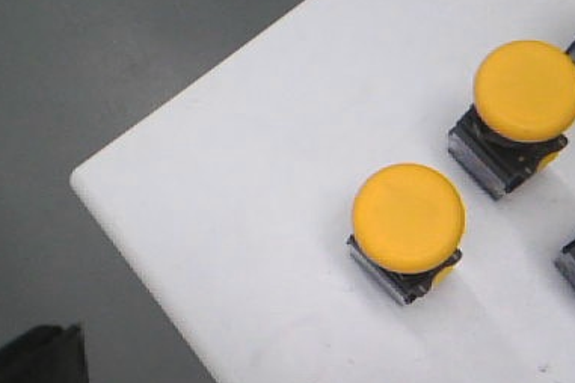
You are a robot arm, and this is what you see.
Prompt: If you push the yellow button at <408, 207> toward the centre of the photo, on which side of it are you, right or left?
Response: right

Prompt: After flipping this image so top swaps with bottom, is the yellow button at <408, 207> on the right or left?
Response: right

